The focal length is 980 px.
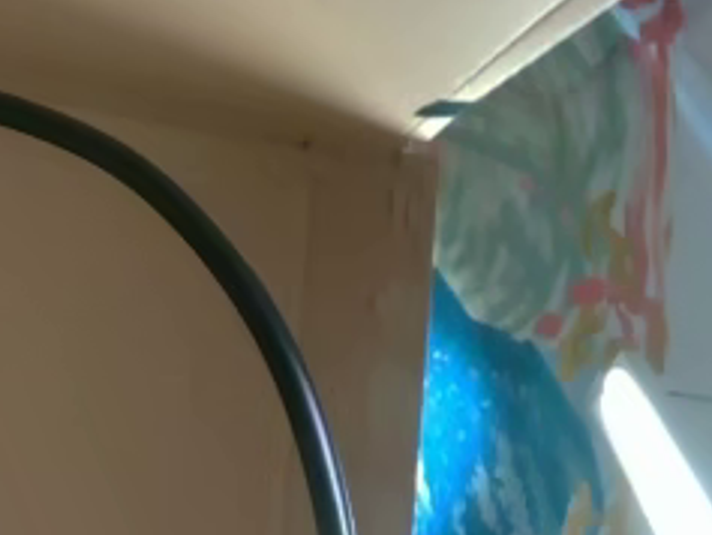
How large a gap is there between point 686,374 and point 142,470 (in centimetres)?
237.2

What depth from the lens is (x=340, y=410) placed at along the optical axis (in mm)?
961

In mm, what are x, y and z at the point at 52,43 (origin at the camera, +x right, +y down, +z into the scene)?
(-261, -191, 855)

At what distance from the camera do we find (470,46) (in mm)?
785

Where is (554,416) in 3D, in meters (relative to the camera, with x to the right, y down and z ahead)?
(0.591, 0.445, 2.884)

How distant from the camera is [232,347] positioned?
98.0 centimetres

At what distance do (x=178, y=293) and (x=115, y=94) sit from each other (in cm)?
20.2

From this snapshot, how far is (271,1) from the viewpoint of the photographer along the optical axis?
0.738 metres

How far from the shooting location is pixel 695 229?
3.065m

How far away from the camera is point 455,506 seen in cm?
274.8

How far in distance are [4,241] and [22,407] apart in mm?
160

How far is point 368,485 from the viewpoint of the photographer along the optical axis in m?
0.944

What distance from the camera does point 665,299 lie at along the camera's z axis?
301.5 cm

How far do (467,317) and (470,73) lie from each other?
80.92 inches

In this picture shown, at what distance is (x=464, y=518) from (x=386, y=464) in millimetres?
1894

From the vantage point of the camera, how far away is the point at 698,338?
299.5cm

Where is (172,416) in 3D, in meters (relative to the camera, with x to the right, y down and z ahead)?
(-0.181, 0.147, 0.955)

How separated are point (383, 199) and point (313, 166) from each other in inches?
3.13
